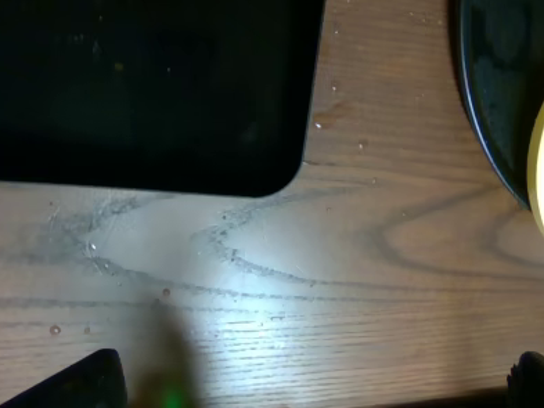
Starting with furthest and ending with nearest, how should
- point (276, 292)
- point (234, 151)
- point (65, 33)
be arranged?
1. point (276, 292)
2. point (234, 151)
3. point (65, 33)

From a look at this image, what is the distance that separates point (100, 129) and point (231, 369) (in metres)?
0.190

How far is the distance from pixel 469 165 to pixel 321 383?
0.204 m

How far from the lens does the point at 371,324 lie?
1.120 feet

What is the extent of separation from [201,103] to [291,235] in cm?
10.3

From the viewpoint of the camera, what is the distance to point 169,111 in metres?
0.263

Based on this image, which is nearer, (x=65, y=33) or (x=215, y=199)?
(x=65, y=33)

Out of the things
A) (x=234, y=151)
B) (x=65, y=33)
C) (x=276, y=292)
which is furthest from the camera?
(x=276, y=292)

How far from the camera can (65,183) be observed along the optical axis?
26.1 cm

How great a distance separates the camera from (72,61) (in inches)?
9.73

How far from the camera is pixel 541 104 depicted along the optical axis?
0.300 metres

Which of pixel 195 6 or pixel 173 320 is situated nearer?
pixel 195 6

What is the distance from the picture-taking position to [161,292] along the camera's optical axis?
30.1 centimetres

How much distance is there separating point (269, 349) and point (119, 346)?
103 millimetres

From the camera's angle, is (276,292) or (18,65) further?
(276,292)

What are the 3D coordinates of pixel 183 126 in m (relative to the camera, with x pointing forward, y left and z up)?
(0.267, 0.050, 0.045)

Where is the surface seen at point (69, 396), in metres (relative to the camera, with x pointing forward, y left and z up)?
(0.078, 0.034, -0.032)

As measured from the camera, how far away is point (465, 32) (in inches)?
10.57

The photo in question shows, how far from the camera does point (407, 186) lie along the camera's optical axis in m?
0.307

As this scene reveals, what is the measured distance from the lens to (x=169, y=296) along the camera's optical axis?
30.3cm

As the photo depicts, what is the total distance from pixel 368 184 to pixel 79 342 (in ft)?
0.710

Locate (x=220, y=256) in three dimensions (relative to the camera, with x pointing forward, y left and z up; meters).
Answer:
(0.300, 0.033, -0.035)

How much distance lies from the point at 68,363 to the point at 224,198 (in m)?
0.151
